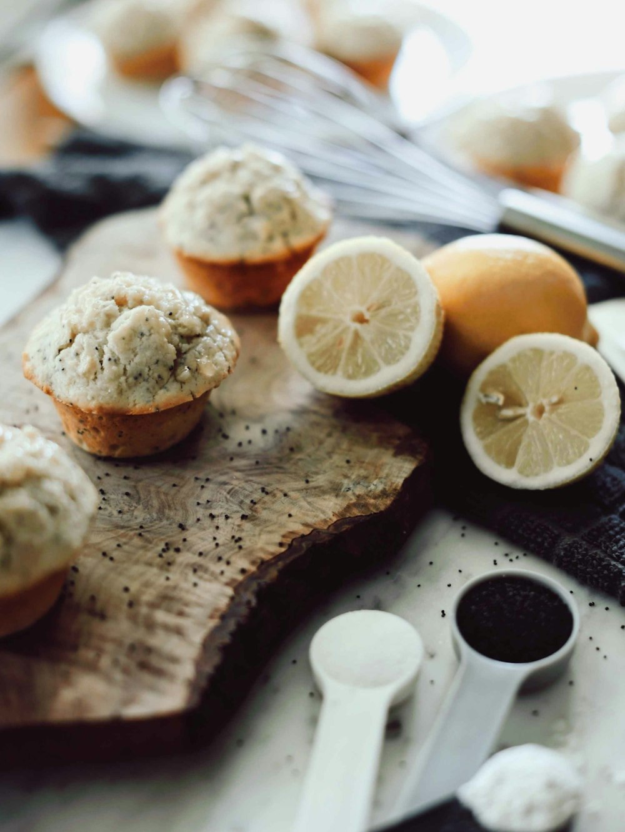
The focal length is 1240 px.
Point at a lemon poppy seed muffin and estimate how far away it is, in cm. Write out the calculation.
Position in the image: (130, 362)
Edge pixels: (27, 377), (238, 343)
Size in pixels = √((238 - 27)² + (377 - 343)²) = 214 px
True size ≈ 7.8 cm
Depth = focal length × true size / size in pixels = 1240 × 7.8 / 214 = 45.2 cm
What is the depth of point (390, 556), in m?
0.46
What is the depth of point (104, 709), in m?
0.38
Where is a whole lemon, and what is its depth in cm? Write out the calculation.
Position in the image: (502, 295)
Edge pixels: (439, 295), (584, 293)
Size in pixels = √((584 - 439)² + (295 - 293)²) = 145 px
True size ≈ 5.7 cm
Depth = focal length × true size / size in pixels = 1240 × 5.7 / 145 = 48.7 cm
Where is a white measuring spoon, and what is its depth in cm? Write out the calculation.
Position in the image: (479, 706)
Edge pixels: (404, 816), (554, 581)
Size in pixels = √((554 - 404)² + (816 - 581)²) = 279 px
True size ≈ 8.7 cm
Depth = focal length × true size / size in pixels = 1240 × 8.7 / 279 = 38.7 cm
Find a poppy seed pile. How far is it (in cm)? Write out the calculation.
Position in the image: (514, 619)
Edge pixels: (457, 611), (572, 626)
Size in pixels = √((572 - 457)² + (626 - 611)²) = 116 px
True size ≈ 3.9 cm
Depth = focal length × true size / size in pixels = 1240 × 3.9 / 116 = 41.7 cm
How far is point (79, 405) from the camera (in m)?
0.45
